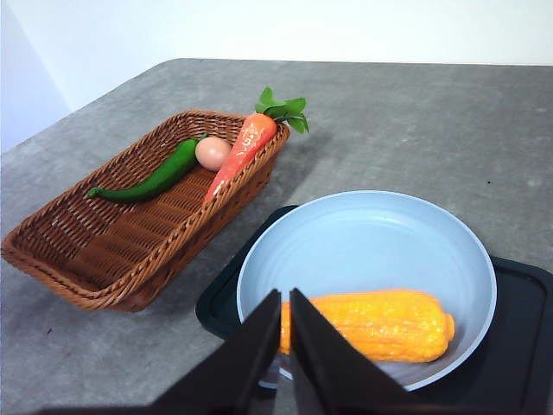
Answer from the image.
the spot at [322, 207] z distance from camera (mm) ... 383
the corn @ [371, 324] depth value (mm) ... 254
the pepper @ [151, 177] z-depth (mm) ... 472
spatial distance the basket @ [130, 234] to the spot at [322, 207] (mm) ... 222
